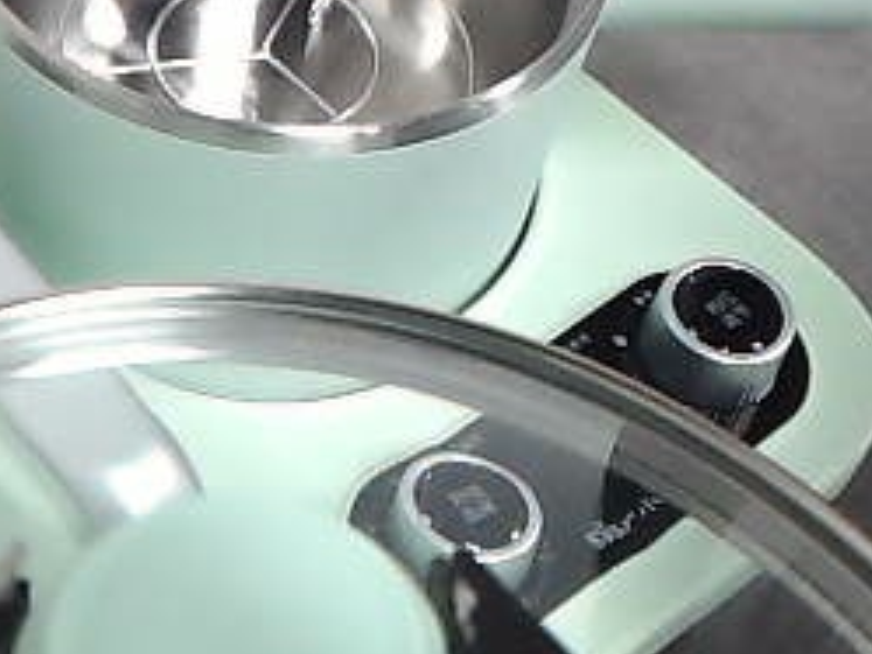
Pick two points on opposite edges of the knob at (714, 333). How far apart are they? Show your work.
True span ≈ 3.3 cm
Edges: (652, 298), (780, 370)
Apparent span = √((780 − 652)² + (370 − 298)²) = 147 px
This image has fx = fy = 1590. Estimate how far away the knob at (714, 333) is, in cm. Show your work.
Distance from the camera = focal length × true span / apparent span = 1590 × 3.3 / 147 = 35.7 cm
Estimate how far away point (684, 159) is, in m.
0.44
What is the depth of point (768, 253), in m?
0.41
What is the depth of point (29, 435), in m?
0.29
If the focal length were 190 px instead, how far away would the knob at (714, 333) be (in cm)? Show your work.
Distance from the camera = focal length × true span / apparent span = 190 × 3.3 / 147 = 4.3 cm
